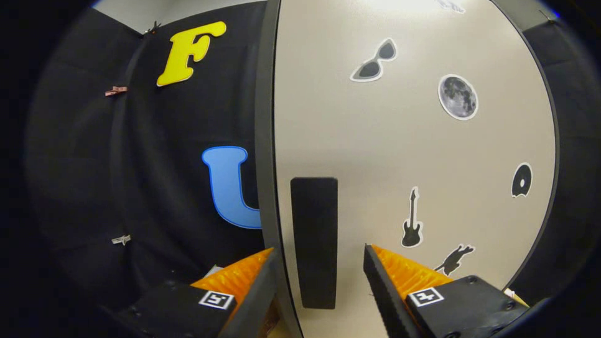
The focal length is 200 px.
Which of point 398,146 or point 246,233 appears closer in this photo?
point 398,146

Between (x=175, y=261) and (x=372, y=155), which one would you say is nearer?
(x=372, y=155)

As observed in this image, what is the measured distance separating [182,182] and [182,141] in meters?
0.158

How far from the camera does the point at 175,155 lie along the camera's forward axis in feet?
1.927

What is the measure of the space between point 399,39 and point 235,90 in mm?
519

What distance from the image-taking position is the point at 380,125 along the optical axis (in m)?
0.145

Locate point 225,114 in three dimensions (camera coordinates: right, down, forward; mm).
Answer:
(-230, -185, 555)

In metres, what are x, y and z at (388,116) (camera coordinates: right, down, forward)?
(0.070, -0.048, 0.144)

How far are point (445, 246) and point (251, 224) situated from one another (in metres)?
0.571

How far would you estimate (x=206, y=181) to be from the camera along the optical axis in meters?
0.598

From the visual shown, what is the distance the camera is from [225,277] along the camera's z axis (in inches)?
3.67

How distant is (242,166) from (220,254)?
1.316ft

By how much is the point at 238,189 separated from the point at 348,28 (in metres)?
0.552

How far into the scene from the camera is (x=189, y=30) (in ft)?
1.698

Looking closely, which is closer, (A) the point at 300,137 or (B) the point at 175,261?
(A) the point at 300,137

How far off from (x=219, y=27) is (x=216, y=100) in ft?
1.238

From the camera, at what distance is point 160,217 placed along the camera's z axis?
59.8cm

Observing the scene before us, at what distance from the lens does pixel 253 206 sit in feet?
1.972

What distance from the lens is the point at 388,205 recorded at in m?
0.146

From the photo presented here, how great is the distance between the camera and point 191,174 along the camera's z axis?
1.958 feet

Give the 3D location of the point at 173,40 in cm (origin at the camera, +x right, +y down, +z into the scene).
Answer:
(-53.5, -56.5, 51.3)
